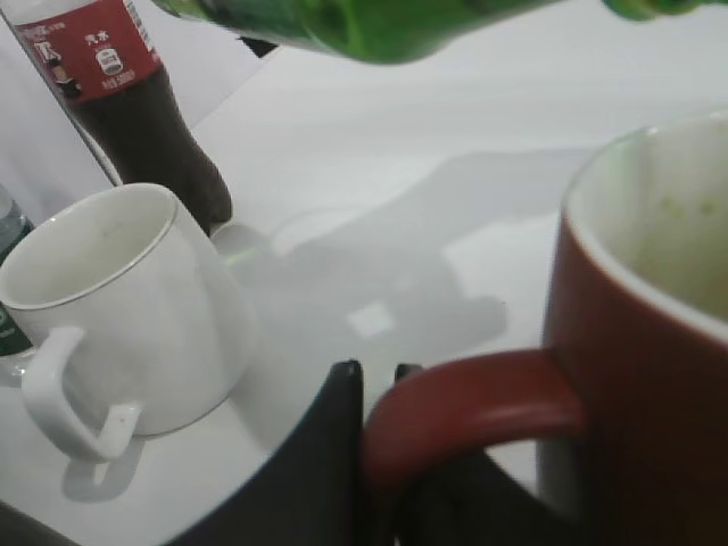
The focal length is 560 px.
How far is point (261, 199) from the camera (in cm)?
41.0
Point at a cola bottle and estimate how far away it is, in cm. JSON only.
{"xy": [120, 102], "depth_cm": 32.5}
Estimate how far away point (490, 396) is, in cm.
7.1
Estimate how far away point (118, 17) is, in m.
0.31
